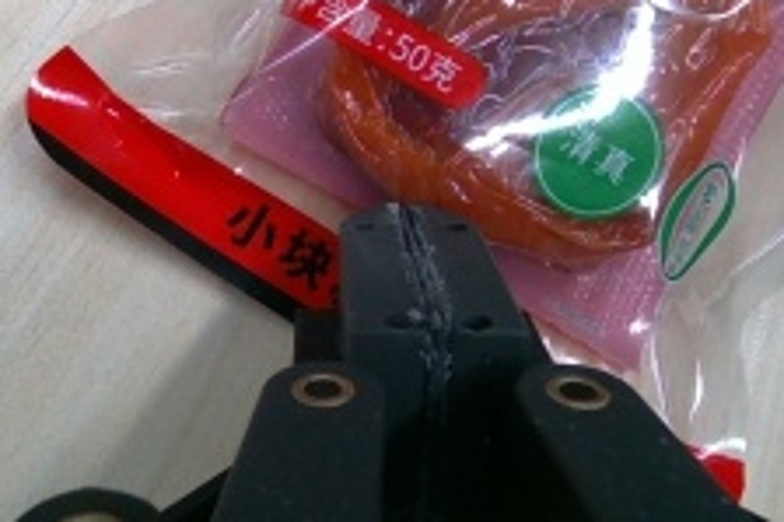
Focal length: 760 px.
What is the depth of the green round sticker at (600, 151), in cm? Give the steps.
True span ≈ 1.8 cm
Edge pixels: (600, 99), (600, 215)
Span in the image = 215 - 99 = 116 px
Distance from the camera = focal length × true span / span in the image = 760 × 1.8 / 116 = 11.8 cm
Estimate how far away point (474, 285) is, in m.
0.080
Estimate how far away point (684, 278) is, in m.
0.121
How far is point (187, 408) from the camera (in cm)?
10.4
